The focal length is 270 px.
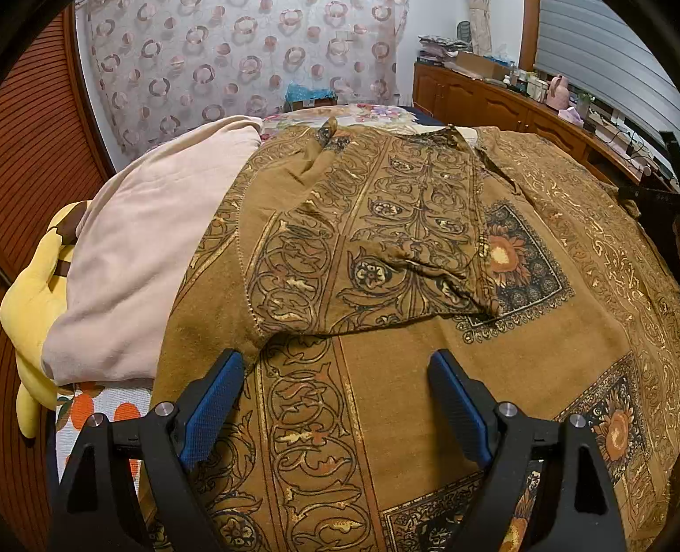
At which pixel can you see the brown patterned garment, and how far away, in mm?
(369, 235), 145 mm

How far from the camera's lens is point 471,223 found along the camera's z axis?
0.529ft

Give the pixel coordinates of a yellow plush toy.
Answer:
(31, 306)

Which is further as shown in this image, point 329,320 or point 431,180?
point 431,180

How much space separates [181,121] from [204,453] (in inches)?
77.01

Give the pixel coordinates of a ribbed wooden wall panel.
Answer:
(29,156)

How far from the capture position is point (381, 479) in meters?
0.078

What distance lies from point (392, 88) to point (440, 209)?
1.997 m

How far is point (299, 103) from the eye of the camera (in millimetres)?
1409

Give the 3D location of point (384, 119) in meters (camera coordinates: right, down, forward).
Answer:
(0.184, -0.649, 0.988)

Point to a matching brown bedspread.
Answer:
[576,306]

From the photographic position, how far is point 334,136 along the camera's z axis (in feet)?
0.749

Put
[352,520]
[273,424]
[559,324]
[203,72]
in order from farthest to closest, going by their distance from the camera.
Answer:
[203,72], [559,324], [273,424], [352,520]

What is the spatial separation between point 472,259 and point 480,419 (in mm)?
96

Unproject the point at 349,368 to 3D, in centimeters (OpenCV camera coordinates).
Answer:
(0.4, 3.7, 10.7)

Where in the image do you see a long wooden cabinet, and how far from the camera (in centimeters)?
[497,103], 109.1 centimeters

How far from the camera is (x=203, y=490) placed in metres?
0.071

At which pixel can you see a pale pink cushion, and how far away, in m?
[153,262], 0.119 m

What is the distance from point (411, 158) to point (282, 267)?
0.519 ft

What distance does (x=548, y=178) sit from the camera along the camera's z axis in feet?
0.724

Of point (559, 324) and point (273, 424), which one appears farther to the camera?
point (559, 324)

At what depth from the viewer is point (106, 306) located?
0.347ft

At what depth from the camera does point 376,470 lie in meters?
0.080
